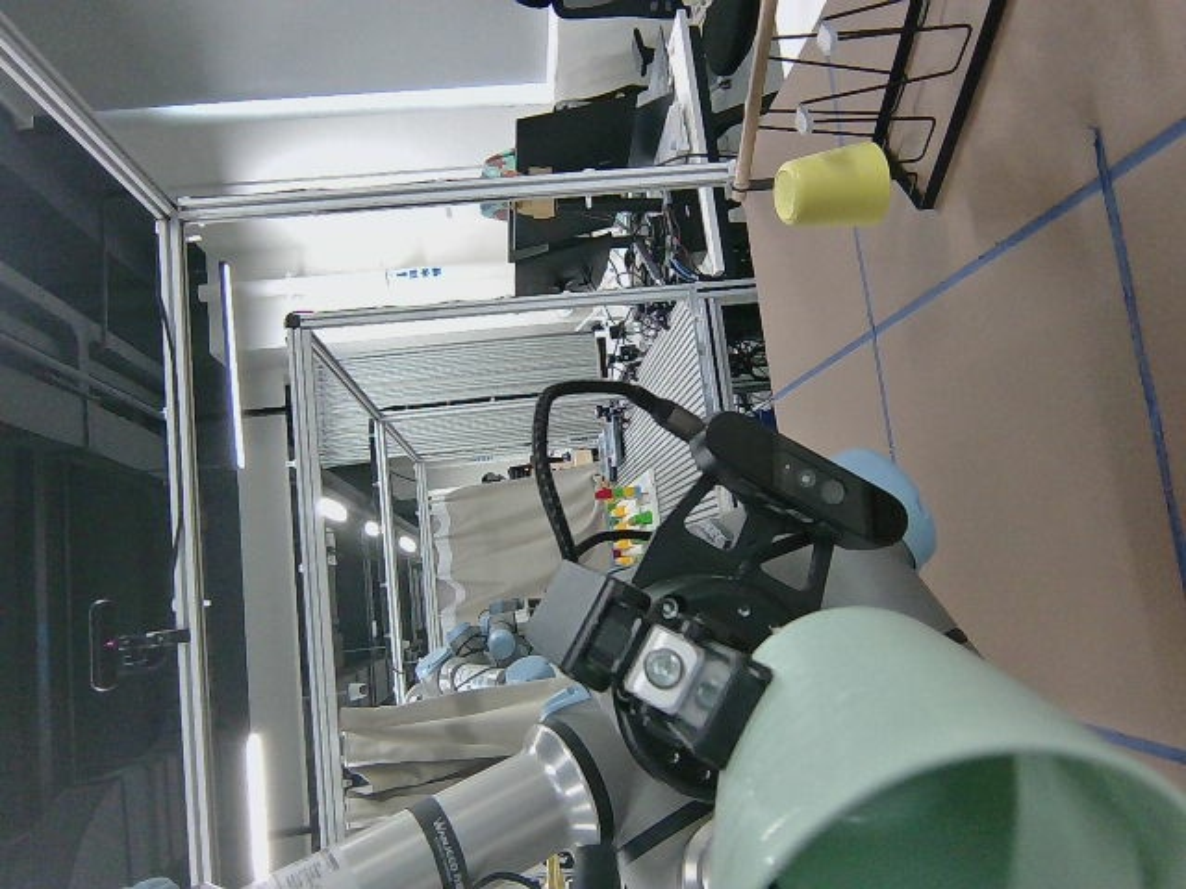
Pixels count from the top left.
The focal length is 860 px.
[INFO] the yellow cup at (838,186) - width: 6 centimeters
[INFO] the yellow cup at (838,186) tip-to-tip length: 10 centimeters
